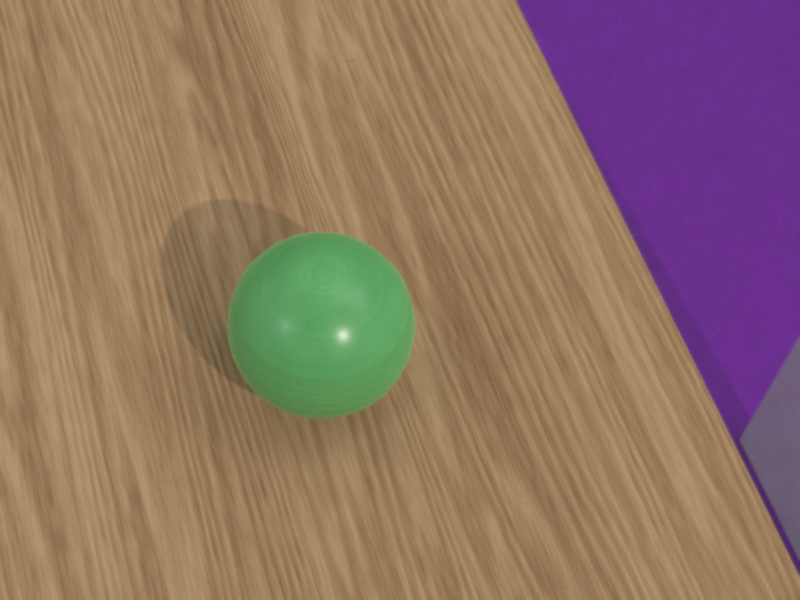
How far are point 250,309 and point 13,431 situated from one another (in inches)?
3.47

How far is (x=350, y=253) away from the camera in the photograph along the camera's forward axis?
1.374 ft

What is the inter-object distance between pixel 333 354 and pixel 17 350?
11.3 cm

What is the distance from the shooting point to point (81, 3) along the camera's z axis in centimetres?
53.8

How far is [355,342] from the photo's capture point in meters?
0.409

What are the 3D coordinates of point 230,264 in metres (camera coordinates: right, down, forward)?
(-0.057, -0.012, 0.479)

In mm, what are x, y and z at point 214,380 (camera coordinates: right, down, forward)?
(-59, 26, 455)

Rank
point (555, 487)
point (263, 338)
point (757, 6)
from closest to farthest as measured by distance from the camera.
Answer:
1. point (263, 338)
2. point (555, 487)
3. point (757, 6)

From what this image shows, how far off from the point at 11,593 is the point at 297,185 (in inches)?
6.65

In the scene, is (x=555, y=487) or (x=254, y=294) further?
(x=555, y=487)

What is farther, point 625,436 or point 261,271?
point 625,436

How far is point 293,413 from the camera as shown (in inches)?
16.84

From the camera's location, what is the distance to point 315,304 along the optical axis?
40.7cm

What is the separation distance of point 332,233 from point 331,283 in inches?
0.99

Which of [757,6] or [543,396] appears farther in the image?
[757,6]

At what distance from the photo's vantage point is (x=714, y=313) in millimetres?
1338

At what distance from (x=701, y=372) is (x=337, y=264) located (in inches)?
36.93

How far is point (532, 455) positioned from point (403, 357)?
56mm

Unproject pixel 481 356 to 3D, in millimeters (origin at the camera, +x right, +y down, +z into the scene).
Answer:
(26, 18, 466)

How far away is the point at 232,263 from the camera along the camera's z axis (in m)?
0.479

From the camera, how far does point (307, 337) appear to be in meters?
0.407

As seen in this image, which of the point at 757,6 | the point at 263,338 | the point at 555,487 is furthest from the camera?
the point at 757,6

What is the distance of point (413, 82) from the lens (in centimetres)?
52.7
